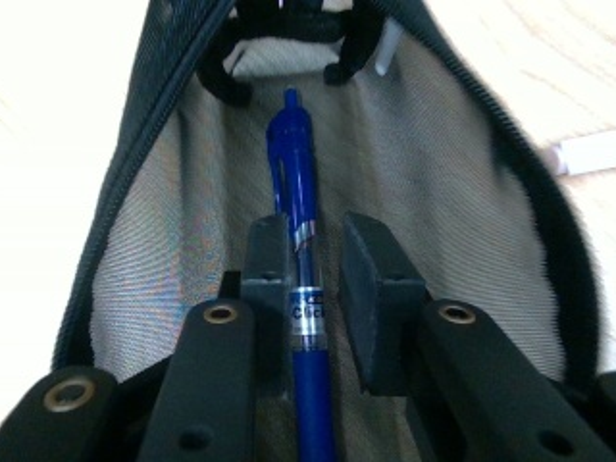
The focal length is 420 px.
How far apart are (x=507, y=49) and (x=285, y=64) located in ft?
0.29

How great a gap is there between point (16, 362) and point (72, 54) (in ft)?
0.41

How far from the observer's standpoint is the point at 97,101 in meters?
0.16

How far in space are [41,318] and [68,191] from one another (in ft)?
0.16

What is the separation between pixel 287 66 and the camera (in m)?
0.16

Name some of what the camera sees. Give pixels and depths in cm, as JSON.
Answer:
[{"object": "black pencil case", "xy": [464, 193], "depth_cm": 15.7}, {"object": "blue pen", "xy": [295, 162], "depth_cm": 13.9}]

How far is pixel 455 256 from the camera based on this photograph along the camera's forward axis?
0.15 meters

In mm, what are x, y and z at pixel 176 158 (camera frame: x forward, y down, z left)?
(154, -27, 50)

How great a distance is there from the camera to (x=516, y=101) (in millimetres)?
166

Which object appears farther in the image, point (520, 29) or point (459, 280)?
point (520, 29)

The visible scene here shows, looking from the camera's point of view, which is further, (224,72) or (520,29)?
(520,29)

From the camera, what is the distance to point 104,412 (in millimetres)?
54

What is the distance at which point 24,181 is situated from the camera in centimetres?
15.6

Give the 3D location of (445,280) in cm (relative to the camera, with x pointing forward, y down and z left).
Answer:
(15.1, 1.7, -4.8)

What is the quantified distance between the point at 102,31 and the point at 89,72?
0.02 m

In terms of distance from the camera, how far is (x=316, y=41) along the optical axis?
0.13 meters

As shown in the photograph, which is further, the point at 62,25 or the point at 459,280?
the point at 62,25

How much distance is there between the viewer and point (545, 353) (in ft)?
0.45
